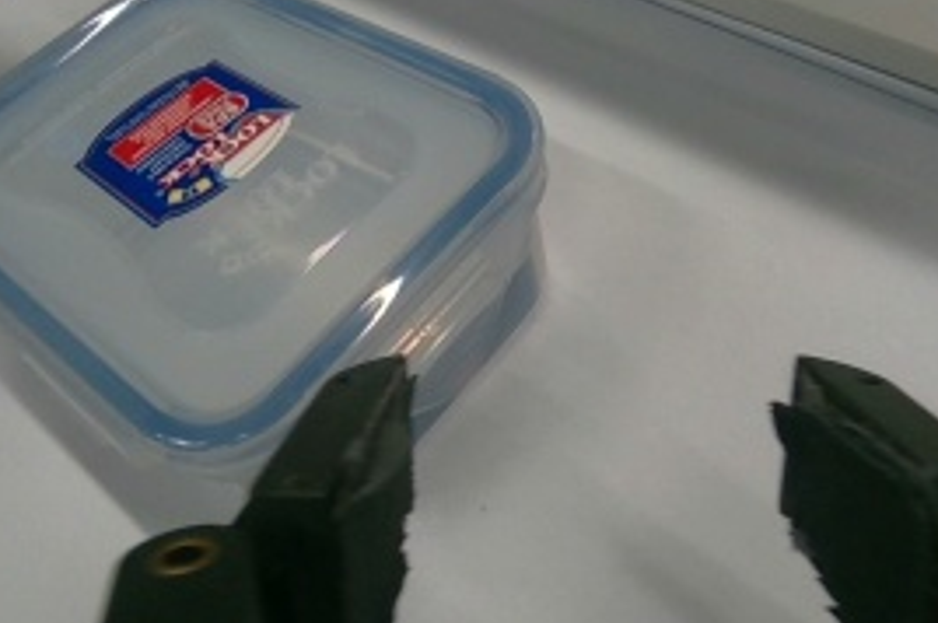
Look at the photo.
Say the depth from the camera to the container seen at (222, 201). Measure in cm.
approximately 14.3 centimetres
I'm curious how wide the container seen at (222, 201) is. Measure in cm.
approximately 12.1 centimetres
